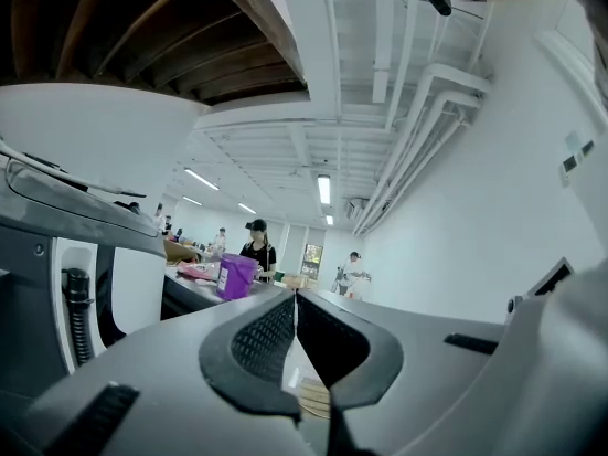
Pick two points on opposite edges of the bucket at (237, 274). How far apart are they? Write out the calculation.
Actual size ≈ 13.3 cm
Edges: (219, 274), (252, 281)
Size in the image = sqrt((252 - 219)^2 + (281 - 274)^2) = 34 px
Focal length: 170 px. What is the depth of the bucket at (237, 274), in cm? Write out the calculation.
Depth = focal length * actual size / size in the image = 170 * 13.3 / 34 = 66.5 cm
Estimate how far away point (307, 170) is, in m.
2.694
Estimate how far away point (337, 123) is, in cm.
150.6
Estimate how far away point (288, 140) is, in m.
2.370
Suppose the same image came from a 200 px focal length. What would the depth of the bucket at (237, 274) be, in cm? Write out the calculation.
Depth = focal length * actual size / size in the image = 200 * 13.3 / 34 = 78.2 cm
